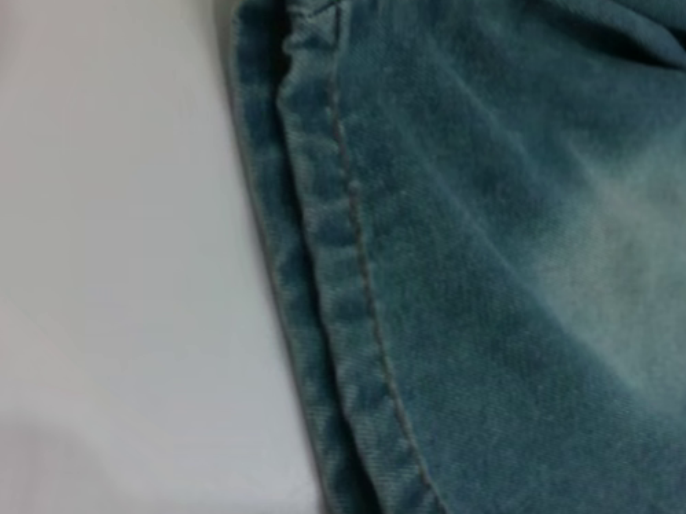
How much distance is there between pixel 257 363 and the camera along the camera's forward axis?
16.4 cm

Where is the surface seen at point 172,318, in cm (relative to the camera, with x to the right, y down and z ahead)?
(-3.1, 1.1, 15.3)

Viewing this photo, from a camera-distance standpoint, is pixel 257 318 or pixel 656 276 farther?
pixel 656 276

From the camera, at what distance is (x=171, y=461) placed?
14.9cm

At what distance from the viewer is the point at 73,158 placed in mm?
145

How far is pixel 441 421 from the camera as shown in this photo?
0.188 metres

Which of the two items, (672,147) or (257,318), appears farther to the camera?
(672,147)

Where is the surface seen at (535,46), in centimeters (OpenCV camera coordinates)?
(5.3, -5.8, 23.4)

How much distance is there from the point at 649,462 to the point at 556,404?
0.044m

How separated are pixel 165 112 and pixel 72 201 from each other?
0.026 meters

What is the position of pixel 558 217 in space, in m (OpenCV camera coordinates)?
(0.060, -0.011, 0.232)

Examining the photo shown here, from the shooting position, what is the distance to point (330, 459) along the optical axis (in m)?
0.171

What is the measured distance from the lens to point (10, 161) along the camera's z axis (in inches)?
5.44

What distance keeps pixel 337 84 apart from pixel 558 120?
0.280ft

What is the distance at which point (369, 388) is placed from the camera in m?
0.177

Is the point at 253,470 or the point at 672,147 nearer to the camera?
the point at 253,470

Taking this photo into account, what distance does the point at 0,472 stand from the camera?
0.427 ft

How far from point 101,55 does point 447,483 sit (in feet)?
0.374

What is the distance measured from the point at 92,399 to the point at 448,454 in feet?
0.272

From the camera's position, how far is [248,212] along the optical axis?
168mm
